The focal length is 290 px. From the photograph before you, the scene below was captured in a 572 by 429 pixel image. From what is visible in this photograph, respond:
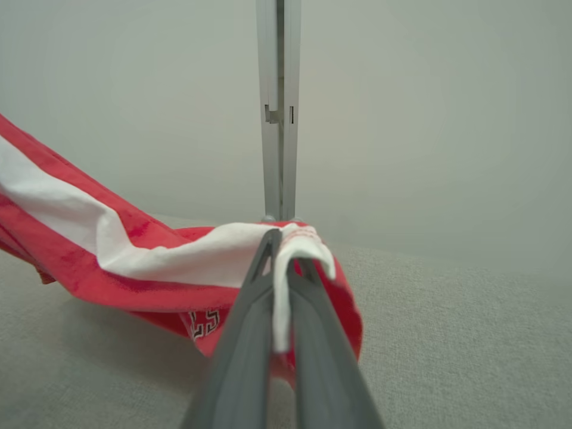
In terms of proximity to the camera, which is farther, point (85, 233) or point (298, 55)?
point (298, 55)

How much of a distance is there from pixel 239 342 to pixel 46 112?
0.998 m

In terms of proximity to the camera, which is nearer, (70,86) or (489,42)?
(489,42)

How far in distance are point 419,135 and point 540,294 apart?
34.5 cm

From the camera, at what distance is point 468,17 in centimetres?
47.9

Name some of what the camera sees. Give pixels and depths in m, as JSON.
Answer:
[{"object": "red garment", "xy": [128, 292], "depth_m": 0.144}]

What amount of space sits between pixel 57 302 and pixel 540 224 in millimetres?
801

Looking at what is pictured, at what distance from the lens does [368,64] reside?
1.777ft

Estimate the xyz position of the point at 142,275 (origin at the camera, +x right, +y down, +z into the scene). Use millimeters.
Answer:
(-71, 30, 142)

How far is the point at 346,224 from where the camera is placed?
2.303 ft

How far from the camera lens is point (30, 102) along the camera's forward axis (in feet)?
2.462

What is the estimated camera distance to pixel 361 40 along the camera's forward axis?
527mm

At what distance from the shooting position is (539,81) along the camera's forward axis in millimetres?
493

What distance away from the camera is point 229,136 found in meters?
0.667

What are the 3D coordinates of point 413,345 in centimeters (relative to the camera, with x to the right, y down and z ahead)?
(10.9, 11.2, 25.5)

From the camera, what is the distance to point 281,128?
636 millimetres

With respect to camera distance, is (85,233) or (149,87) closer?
(85,233)

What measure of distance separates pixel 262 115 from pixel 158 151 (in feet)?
0.971
